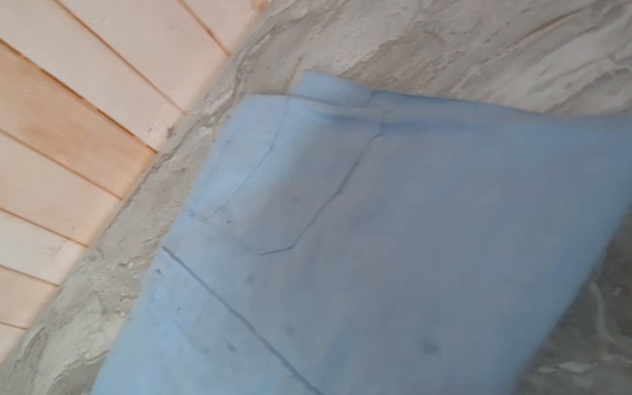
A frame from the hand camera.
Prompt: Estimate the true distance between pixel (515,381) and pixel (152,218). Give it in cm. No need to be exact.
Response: 30

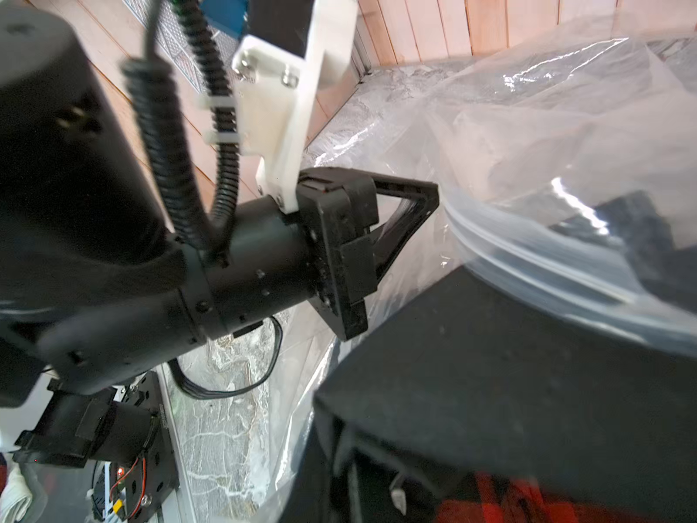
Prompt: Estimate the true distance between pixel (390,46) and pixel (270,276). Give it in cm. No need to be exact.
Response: 67

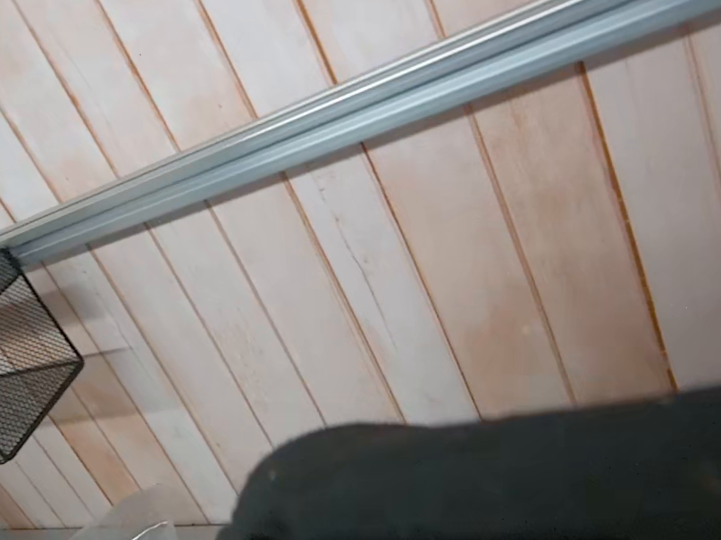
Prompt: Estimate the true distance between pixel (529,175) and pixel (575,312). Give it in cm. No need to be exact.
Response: 11

